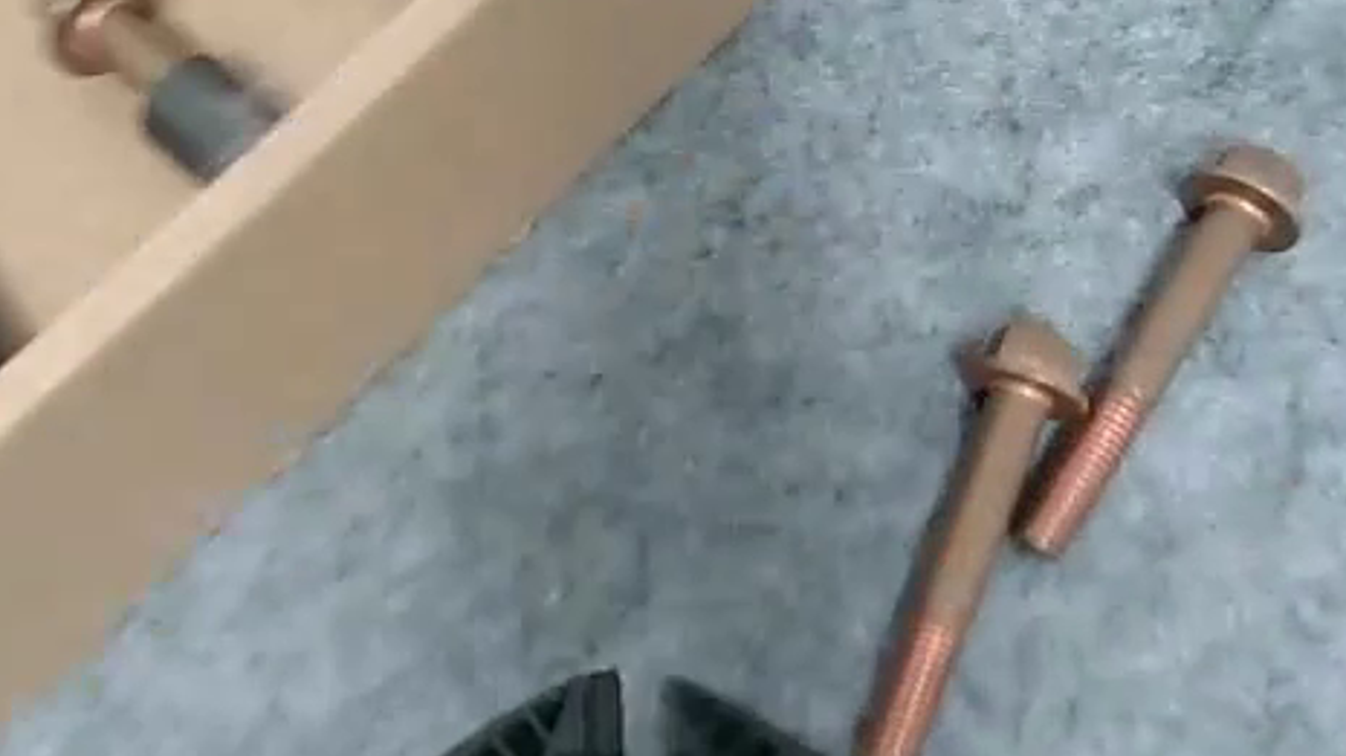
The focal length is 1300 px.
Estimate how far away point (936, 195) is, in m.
0.23
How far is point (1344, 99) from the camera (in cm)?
23.2
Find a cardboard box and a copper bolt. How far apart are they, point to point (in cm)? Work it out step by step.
Cardboard box: at (201, 328), depth ≈ 16.3 cm
Copper bolt: at (1249, 192), depth ≈ 21.3 cm
Gap in the image plane ≈ 15.4 cm
Depth gap = 21.3 - 16.3 = 5.0 cm
Distance = sqrt(gap in the image plane^2 + depth gap^2) = sqrt(15.4^2 + 5.0^2) = 16.2 cm
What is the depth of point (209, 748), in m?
0.20
